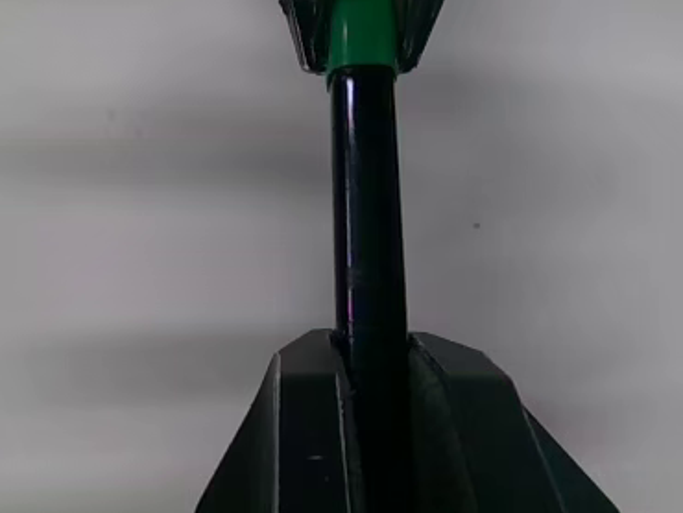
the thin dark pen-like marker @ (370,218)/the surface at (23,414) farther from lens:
the surface at (23,414)
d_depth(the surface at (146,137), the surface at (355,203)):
2.7 inches
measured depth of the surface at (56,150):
6.3 inches
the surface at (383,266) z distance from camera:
3.7 inches
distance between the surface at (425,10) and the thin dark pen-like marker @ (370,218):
1.1 inches
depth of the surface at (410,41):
4.0 inches
